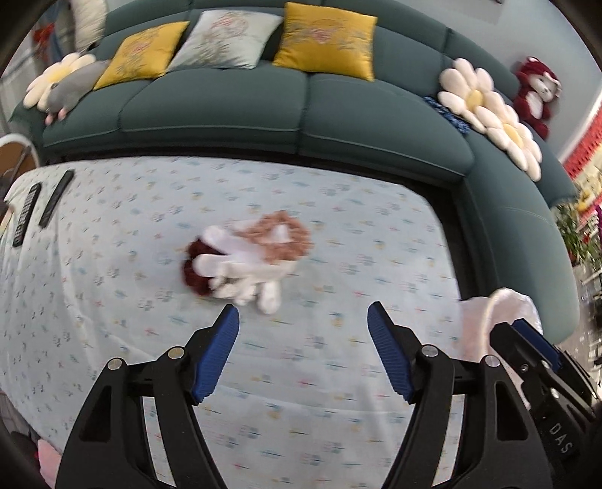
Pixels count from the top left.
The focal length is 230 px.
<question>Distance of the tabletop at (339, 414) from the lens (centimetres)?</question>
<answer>21.2 cm</answer>
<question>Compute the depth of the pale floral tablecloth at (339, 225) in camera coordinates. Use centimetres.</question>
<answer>34.4 cm</answer>
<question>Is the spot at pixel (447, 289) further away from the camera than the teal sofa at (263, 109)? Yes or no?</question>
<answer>no</answer>
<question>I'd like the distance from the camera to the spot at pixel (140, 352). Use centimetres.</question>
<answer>20.8 cm</answer>
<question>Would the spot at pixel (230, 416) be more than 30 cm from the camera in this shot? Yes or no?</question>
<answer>no</answer>
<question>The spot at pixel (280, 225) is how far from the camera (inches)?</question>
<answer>10.4 in</answer>
